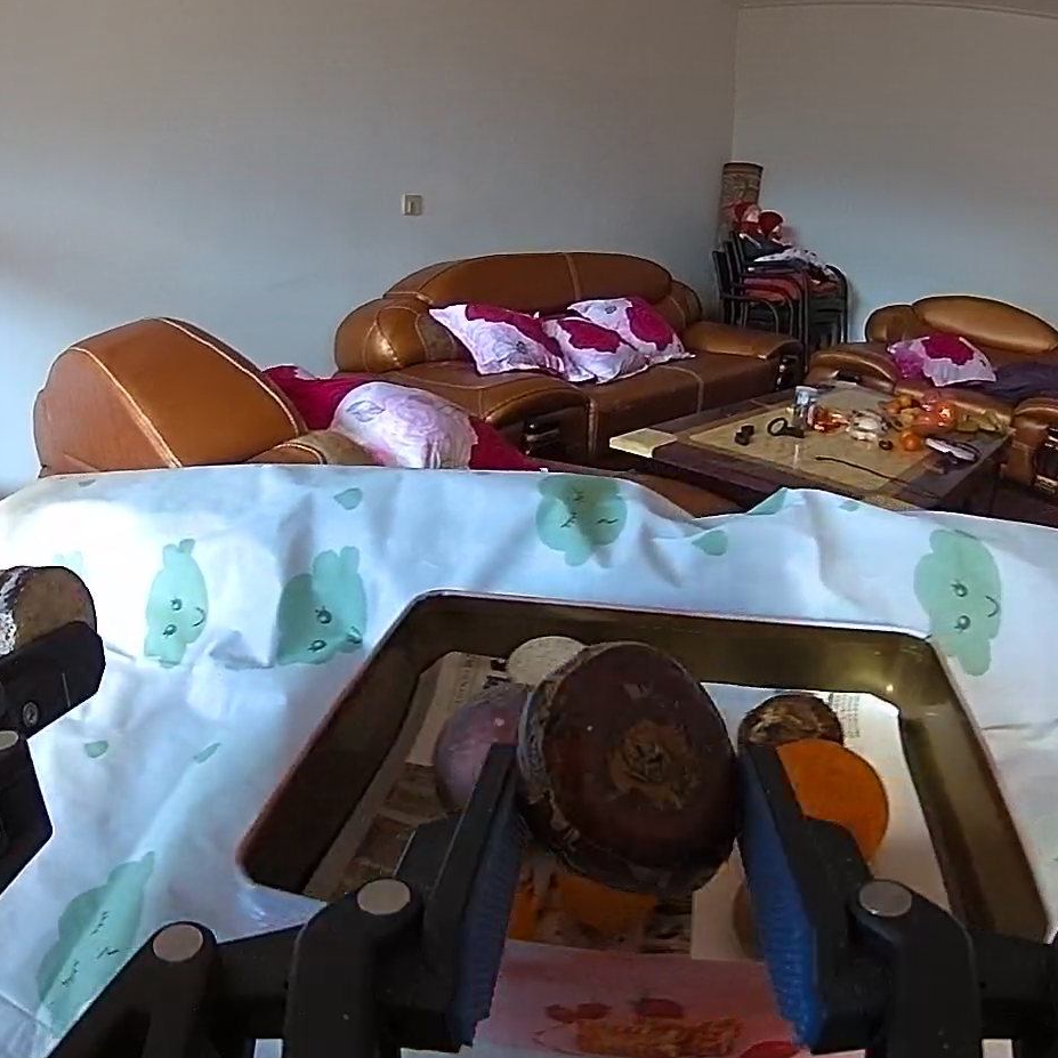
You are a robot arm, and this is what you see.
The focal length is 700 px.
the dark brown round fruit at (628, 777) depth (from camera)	4.1 inches
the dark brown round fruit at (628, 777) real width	1.3 inches
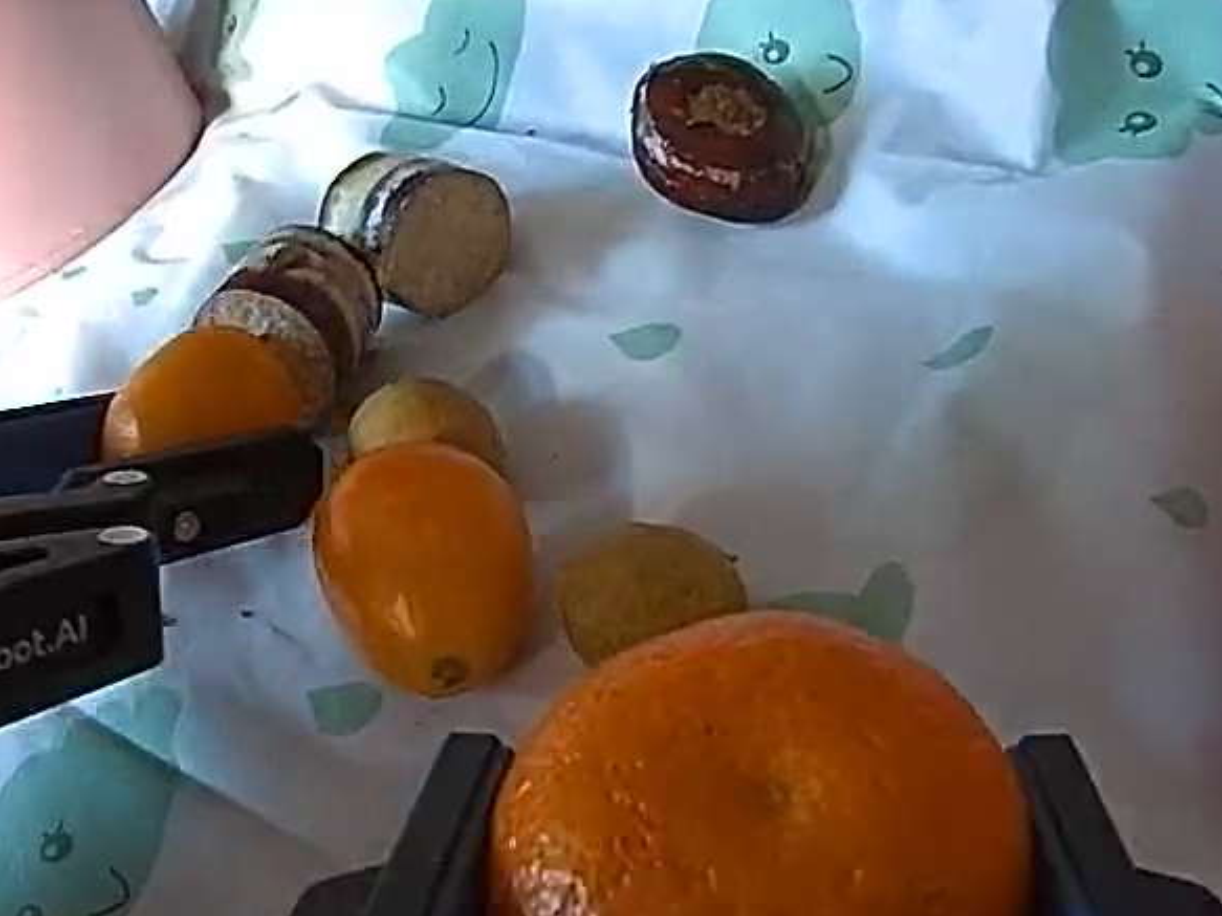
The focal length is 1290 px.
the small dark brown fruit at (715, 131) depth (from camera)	10.6 inches
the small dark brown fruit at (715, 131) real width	1.6 inches
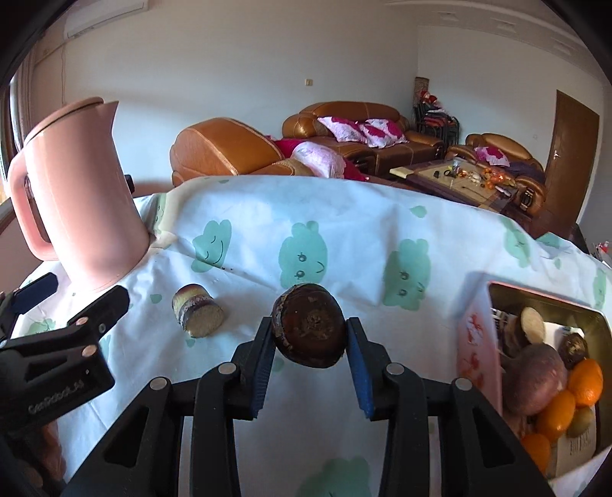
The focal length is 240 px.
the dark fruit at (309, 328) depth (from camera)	4.1 inches
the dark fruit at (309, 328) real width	1.4 inches
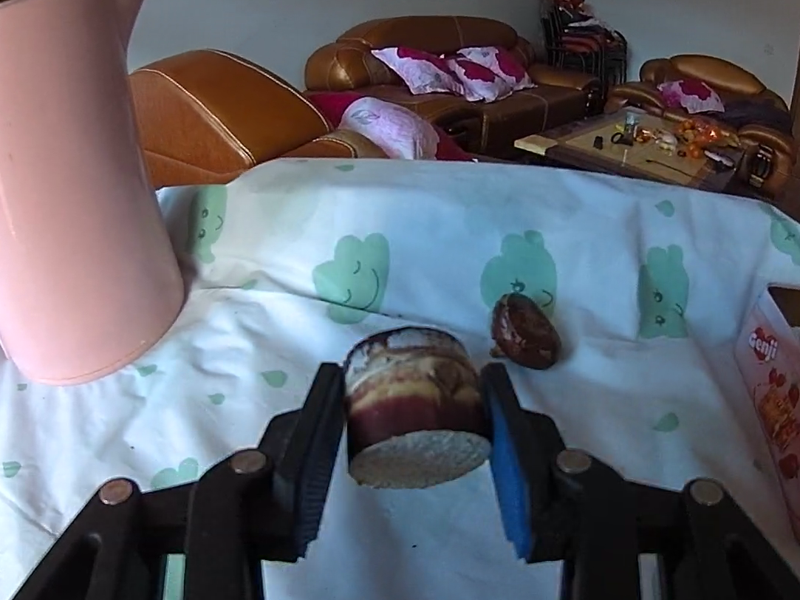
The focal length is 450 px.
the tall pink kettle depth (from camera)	6.9 inches
